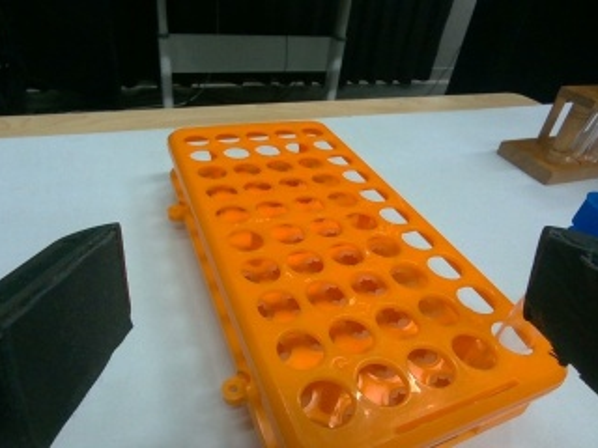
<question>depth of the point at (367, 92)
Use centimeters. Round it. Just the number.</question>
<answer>246</answer>
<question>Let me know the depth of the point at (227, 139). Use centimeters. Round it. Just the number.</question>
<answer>30</answer>
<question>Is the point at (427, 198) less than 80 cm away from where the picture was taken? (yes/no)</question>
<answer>yes</answer>
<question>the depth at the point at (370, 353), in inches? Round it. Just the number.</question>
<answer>6</answer>
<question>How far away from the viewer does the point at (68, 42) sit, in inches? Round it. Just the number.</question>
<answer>60</answer>
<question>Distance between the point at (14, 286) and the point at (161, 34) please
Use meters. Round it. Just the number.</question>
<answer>1.68</answer>
